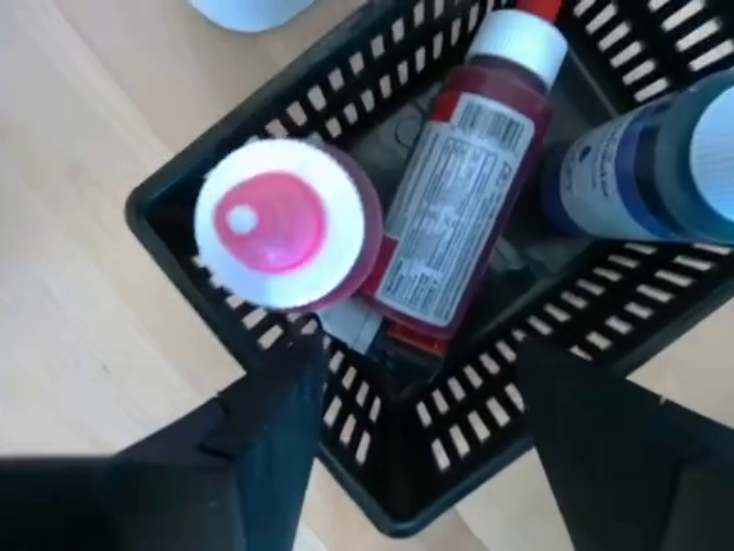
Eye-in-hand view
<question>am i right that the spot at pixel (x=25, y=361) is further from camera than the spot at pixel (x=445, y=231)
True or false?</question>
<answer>true</answer>
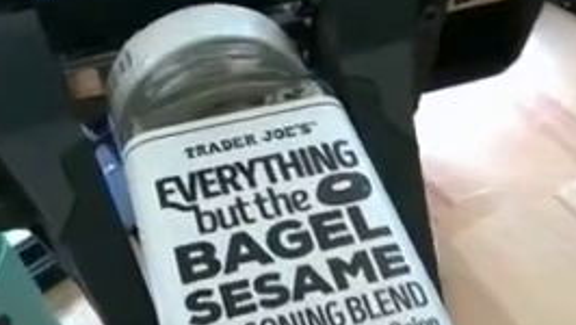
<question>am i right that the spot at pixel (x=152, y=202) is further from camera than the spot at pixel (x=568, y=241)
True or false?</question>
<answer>false</answer>
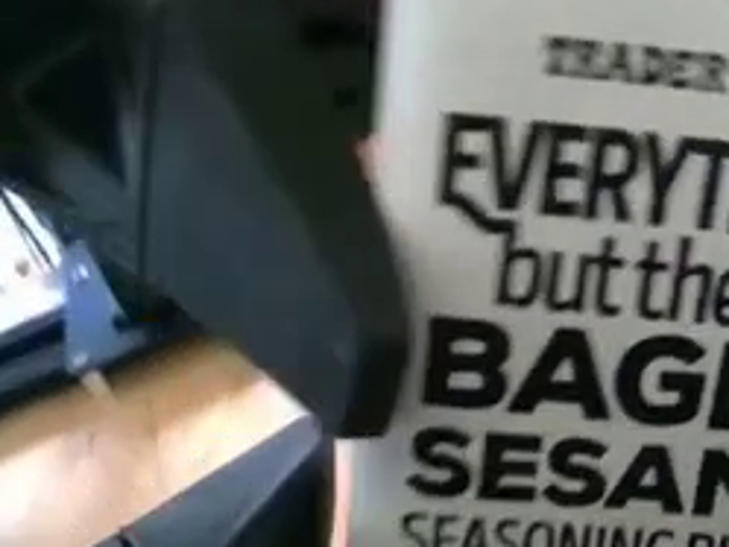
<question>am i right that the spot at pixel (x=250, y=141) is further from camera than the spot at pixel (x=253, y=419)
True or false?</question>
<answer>false</answer>
